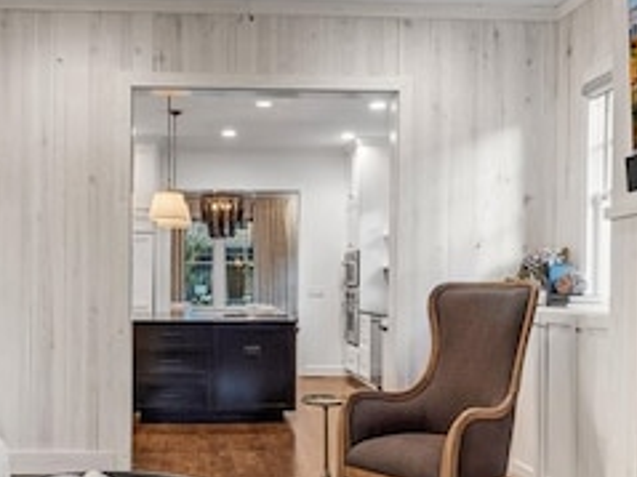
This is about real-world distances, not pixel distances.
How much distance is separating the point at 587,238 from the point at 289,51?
2.03 metres

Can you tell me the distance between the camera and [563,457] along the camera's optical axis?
4.11 metres

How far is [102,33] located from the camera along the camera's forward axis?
188 inches

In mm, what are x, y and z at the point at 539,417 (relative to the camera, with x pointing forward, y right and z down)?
(4366, 1160, 969)

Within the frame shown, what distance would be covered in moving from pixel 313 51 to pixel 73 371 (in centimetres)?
239

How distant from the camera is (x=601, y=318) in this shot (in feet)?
12.4

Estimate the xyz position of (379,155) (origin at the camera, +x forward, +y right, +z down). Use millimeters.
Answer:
(9360, 650, -911)

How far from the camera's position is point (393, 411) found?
378 centimetres

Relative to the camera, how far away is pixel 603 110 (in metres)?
4.73

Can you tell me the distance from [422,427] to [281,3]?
8.58 ft

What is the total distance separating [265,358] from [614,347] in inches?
145

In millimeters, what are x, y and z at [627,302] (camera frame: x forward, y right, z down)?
(3207, 1167, 259)

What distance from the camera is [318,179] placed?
10134 mm

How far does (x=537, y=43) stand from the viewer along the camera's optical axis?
5.09 metres

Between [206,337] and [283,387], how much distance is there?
775 mm

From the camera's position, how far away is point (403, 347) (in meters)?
4.87

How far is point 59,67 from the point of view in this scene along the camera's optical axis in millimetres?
4715

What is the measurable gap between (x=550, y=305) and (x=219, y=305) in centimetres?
620
